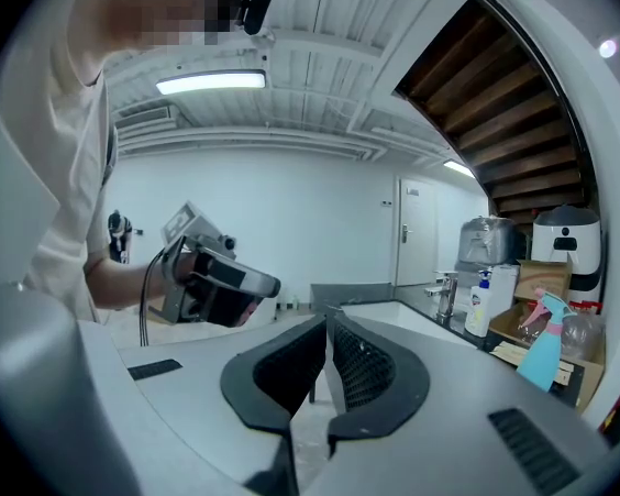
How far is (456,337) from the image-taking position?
0.36m

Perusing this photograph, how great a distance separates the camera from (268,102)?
1.77m

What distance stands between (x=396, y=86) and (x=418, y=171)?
1943 millimetres

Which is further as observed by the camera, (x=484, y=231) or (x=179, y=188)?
(x=179, y=188)

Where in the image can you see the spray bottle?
(545, 346)

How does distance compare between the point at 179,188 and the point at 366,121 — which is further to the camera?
the point at 179,188

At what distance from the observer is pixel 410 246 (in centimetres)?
267.5

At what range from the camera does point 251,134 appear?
2047 millimetres

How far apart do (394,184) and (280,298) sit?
2.75 m

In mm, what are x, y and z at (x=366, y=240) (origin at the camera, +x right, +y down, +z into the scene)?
(929, -121, 2628)

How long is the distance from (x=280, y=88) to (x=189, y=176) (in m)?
2.07

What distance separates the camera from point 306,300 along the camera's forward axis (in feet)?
8.57

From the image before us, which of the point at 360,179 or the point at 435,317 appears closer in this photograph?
the point at 435,317

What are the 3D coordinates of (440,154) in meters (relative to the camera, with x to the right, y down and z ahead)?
(2.142, -1.541, 2.016)

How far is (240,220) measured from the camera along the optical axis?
2.48 metres

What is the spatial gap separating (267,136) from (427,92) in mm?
2086

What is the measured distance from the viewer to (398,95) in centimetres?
117.8

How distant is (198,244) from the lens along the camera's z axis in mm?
199
